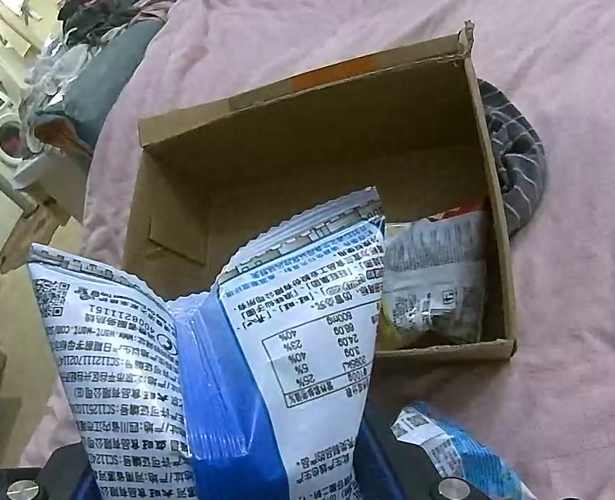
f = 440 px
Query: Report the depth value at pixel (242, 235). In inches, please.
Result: 16.2 inches
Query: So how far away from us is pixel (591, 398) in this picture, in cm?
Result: 22.1 centimetres
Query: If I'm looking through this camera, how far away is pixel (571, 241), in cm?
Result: 29.6 centimetres
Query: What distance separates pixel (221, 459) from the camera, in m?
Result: 0.079 metres
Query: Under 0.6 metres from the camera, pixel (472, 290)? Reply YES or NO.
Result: YES
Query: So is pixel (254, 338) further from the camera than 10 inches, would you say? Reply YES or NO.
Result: NO
